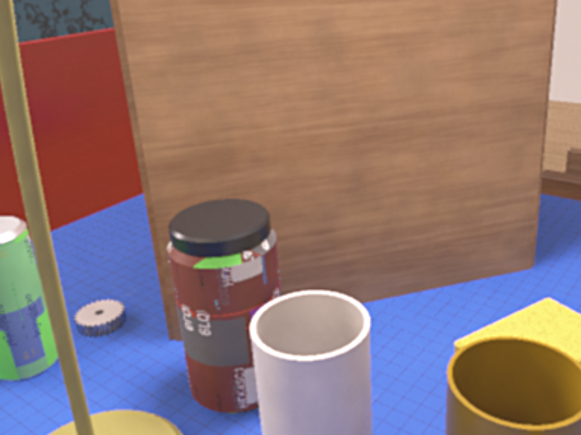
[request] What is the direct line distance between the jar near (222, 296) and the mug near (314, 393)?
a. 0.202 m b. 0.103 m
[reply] b. 0.103 m
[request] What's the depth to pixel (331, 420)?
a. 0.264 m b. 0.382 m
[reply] b. 0.382 m
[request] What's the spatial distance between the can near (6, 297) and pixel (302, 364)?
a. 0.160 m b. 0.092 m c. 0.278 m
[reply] c. 0.278 m
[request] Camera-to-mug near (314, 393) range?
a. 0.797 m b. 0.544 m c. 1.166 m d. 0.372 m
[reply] d. 0.372 m
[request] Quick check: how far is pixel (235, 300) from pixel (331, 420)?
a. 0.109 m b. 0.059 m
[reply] a. 0.109 m
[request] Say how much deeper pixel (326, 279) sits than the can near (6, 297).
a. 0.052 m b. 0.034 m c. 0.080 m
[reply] c. 0.080 m
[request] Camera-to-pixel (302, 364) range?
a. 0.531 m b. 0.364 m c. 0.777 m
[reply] b. 0.364 m
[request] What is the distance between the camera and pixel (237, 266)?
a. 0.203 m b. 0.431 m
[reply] b. 0.431 m
